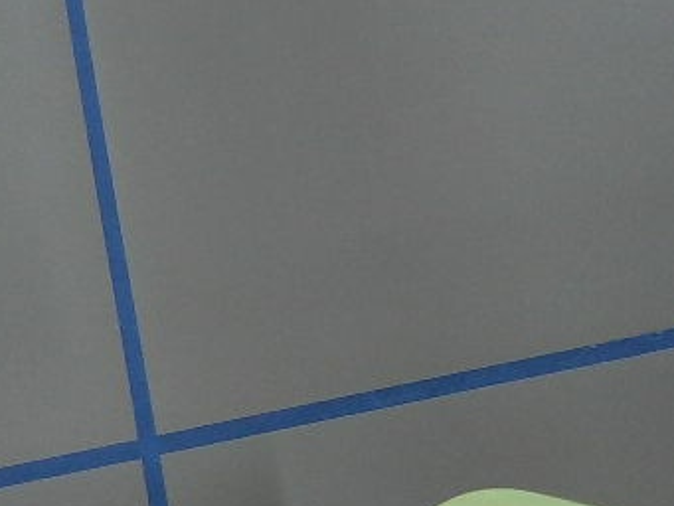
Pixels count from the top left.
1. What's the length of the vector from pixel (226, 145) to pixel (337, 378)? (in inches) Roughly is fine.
6 inches
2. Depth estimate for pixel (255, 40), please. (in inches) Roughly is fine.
20 inches
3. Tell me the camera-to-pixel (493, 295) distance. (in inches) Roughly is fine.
19 inches
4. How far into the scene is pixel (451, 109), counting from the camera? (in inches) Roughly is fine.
20 inches
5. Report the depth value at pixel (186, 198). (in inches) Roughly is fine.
20 inches
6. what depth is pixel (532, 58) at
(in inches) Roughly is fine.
20 inches
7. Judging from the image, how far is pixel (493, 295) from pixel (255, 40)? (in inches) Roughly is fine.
8 inches
